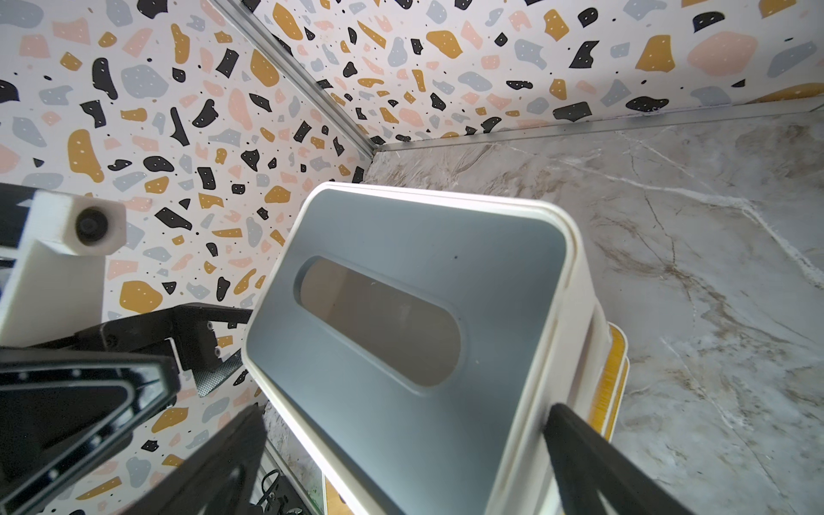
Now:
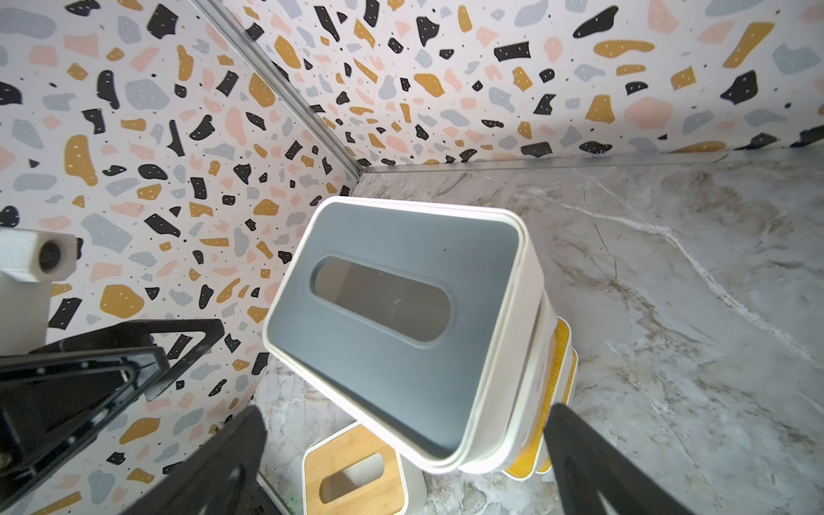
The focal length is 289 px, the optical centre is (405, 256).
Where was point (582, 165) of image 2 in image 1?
[629, 127]
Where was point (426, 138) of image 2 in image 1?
[443, 108]
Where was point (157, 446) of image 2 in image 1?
[187, 433]
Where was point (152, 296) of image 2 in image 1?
[170, 291]
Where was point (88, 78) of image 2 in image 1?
[82, 68]
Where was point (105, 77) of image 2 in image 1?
[100, 66]
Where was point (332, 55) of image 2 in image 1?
[335, 19]
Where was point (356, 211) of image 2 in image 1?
[351, 200]
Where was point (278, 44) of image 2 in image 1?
[276, 14]
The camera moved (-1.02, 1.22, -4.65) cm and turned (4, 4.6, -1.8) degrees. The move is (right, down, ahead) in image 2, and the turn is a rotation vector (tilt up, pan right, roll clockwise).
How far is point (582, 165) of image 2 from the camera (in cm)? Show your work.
Match in image 1: (629, 127)
Lens distortion: small, but non-square pixels can throw off triangulation
Depth ≈ 51.7 cm
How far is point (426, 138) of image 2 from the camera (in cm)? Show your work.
Match in image 1: (443, 108)
Lens distortion: small, but non-square pixels can throw off triangulation
Depth ≈ 67.6 cm
